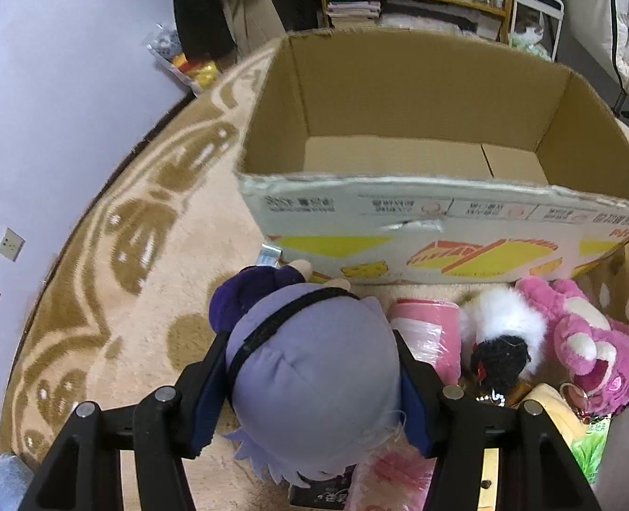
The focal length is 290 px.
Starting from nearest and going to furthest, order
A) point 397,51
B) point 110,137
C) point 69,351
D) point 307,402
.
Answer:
point 307,402
point 397,51
point 69,351
point 110,137

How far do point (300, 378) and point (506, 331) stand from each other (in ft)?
0.370

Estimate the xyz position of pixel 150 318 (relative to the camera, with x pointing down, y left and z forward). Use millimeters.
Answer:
(48, 126, 194)

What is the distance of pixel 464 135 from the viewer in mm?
226

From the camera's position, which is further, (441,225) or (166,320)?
(166,320)

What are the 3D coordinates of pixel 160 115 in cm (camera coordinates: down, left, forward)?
(-59.6, 64.7, 100.1)

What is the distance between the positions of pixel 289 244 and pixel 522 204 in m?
0.107

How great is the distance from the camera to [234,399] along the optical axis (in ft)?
0.295

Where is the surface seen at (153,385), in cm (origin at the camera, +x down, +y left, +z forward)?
(9.1, 11.2, 16.6)

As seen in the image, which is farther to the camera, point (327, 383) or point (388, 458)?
point (388, 458)

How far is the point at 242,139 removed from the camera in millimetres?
107

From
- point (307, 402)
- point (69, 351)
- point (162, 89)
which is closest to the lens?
point (307, 402)

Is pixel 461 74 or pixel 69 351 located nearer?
pixel 461 74

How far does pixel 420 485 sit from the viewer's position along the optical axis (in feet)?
0.330

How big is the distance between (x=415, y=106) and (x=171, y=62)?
3.428 feet

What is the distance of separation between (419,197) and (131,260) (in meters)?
0.256

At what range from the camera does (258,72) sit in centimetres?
38.4

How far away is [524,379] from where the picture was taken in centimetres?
12.2

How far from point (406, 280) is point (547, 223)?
9.7cm

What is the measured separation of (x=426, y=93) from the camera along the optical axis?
0.634ft

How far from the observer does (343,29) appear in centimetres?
15.3

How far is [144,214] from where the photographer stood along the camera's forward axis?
25.7 cm

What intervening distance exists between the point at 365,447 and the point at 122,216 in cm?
29.9
